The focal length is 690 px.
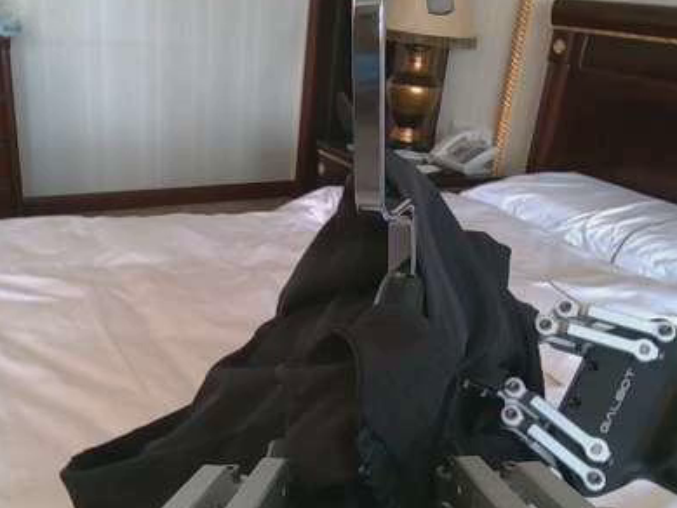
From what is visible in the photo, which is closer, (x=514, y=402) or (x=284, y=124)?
(x=514, y=402)

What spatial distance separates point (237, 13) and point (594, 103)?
205.8 centimetres

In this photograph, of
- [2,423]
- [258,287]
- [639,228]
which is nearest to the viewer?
[2,423]

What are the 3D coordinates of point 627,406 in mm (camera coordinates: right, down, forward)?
(135, 71, 319)

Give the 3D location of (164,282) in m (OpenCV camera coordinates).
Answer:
(-0.335, 0.056, 1.313)

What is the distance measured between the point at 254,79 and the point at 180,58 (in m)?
0.43

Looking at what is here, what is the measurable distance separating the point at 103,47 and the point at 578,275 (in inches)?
107.15

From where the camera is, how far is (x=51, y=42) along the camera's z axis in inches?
126.15

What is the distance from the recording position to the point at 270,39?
3766mm

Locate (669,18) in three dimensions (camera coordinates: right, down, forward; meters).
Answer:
(0.944, -0.671, 2.018)

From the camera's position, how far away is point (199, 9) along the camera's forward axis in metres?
3.51

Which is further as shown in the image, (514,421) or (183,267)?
(183,267)

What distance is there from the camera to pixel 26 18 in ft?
10.21

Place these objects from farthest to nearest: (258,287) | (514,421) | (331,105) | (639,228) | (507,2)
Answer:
(331,105) > (507,2) > (639,228) > (258,287) > (514,421)

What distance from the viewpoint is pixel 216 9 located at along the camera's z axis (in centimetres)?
356.4

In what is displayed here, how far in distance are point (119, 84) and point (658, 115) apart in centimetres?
248.4

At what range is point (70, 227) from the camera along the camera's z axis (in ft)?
4.99

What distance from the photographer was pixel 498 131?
2.69m

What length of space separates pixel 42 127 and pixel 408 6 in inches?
73.42

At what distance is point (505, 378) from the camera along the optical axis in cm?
32.9

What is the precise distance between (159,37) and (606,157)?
2262 mm

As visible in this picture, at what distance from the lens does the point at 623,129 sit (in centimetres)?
218.7

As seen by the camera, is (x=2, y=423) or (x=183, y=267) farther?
(x=183, y=267)
